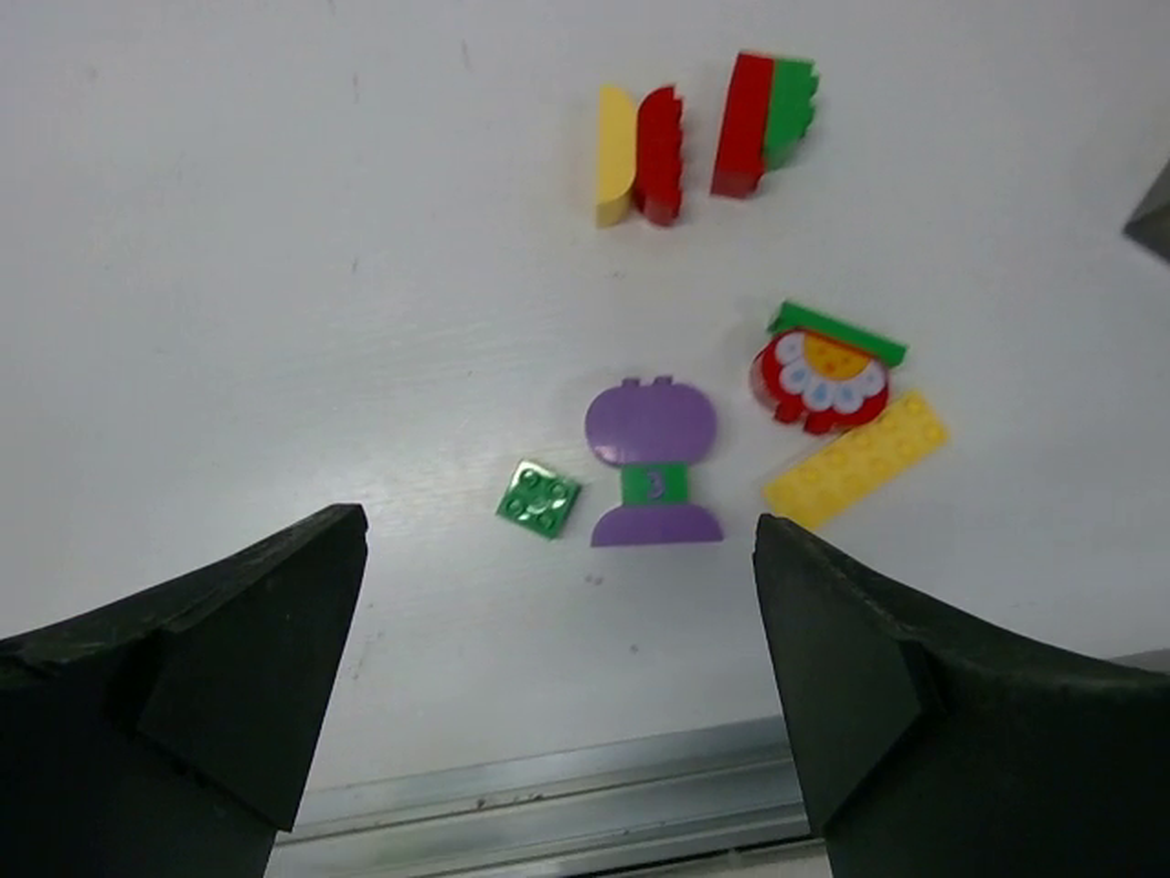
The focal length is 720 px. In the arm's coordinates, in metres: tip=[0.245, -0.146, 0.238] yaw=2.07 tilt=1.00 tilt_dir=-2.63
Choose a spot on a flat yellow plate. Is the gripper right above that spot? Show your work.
Flat yellow plate: at (856, 458)
Going straight down, the gripper lands at: (580, 530)
Error right in the image ≈ 0.140 m
Error up in the image ≈ 0.038 m
Image right, in the arm's axes = (cos(yaw), sin(yaw)) = (cos(2.07), sin(2.07)) = (-0.479, 0.878)
Image up, in the arm's axes = (-sin(yaw), cos(yaw)) = (-0.878, -0.479)
Move = error right × image right + error up × image up = 0.140 × (-0.479, 0.878) + 0.038 × (-0.878, -0.479) = (-0.100, 0.105) m
Target = tip + move = (0.245, -0.146) + (-0.100, 0.105) = (0.145, -0.041) m
Distance to move = √((-0.100)² + 0.105²) = 0.145 m
Lined up (within 0.02 m)? 0.145 ≥ 0.02, so no
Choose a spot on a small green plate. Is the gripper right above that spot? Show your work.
Small green plate: at (538, 498)
Going straight down, the gripper lands at: (580, 530)
Error right in the image ≈ -0.020 m
Error up in the image ≈ 0.015 m
Image right, in the arm's axes = (cos(yaw), sin(yaw)) = (cos(2.07), sin(2.07)) = (-0.479, 0.878)
Image up, in the arm's axes = (-sin(yaw), cos(yaw)) = (-0.878, -0.479)
Move = error right × image right + error up × image up = -0.020 × (-0.479, 0.878) + 0.015 × (-0.878, -0.479) = (-0.004, -0.025) m
Target = tip + move = (0.245, -0.146) + (-0.004, -0.025) = (0.241, -0.171) m
Distance to move = √((-0.004)² + (-0.025)²) = 0.025 m
Lined up (within 0.02 m)? 0.025 ≥ 0.02, so no
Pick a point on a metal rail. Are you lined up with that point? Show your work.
Metal rail: at (549, 814)
Going straight down, the gripper lands at: (580, 530)
Error right in the image ≈ -0.015 m
Error up in the image ≈ -0.146 m
Image right, in the arm's axes = (cos(yaw), sin(yaw)) = (cos(2.07), sin(2.07)) = (-0.479, 0.878)
Image up, in the arm's axes = (-sin(yaw), cos(yaw)) = (-0.878, -0.479)
Move = error right × image right + error up × image up = -0.015 × (-0.479, 0.878) + (-0.146) × (-0.878, -0.479) = (0.135, 0.057) m
Target = tip + move = (0.245, -0.146) + (0.135, 0.057) = (0.380, -0.089) m
Distance to move = √(0.135² + 0.057²) = 0.147 m
Lined up (within 0.02 m)? 0.147 ≥ 0.02, so no
